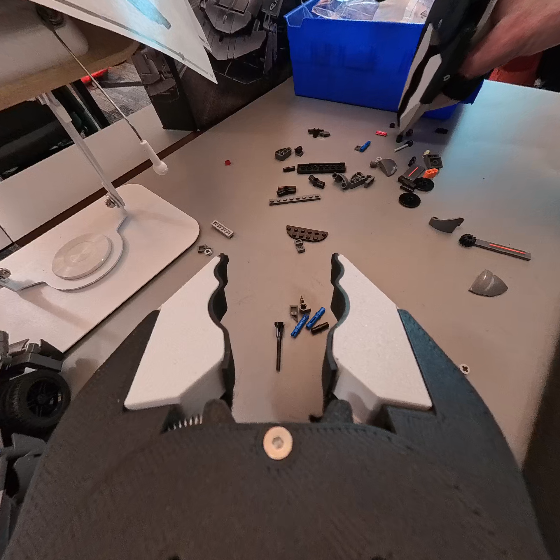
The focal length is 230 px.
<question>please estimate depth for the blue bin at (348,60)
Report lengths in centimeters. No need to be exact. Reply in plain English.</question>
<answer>The blue bin at (348,60) sits 35 centimeters from the camera.</answer>
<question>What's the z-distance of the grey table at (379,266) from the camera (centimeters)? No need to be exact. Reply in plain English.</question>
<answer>Seen from the camera, the grey table at (379,266) lies at a depth of 24 centimeters.</answer>
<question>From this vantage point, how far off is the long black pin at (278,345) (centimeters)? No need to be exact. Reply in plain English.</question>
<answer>The depth of the long black pin at (278,345) is 20 centimeters.</answer>
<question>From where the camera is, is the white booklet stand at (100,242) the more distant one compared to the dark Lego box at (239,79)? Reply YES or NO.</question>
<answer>NO</answer>
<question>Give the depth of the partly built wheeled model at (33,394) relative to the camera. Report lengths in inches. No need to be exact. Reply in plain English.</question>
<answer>The partly built wheeled model at (33,394) has a depth from the camera of 7 inches.</answer>
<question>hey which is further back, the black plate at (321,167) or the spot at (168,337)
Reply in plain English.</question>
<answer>As for the black plate at (321,167) and the spot at (168,337), the farther away is the black plate at (321,167).</answer>
